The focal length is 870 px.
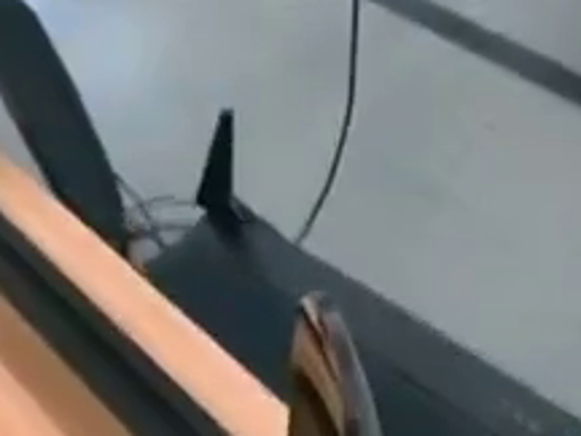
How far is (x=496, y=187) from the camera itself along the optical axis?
4.698 ft

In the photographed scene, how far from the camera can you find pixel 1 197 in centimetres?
35.2

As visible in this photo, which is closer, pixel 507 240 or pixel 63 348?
pixel 63 348

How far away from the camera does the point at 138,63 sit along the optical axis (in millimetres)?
1819

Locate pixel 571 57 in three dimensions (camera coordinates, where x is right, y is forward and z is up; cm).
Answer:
(50.8, 161.5, 28.4)

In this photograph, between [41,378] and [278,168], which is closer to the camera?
[41,378]

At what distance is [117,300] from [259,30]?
5.138 ft

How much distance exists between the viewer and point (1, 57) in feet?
1.322

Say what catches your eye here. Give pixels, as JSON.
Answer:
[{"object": "metal spoon", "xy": [332, 388]}]

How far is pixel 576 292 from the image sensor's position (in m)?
1.266

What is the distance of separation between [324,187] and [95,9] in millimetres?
794

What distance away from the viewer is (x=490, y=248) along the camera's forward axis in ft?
4.417

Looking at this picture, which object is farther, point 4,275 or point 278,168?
point 278,168

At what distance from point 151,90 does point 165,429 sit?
152.9 cm

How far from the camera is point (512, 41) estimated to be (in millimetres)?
1672

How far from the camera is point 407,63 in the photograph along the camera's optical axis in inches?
66.18

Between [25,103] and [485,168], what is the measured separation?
1.140m

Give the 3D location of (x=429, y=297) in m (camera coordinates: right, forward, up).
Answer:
(0.207, 1.300, -0.121)
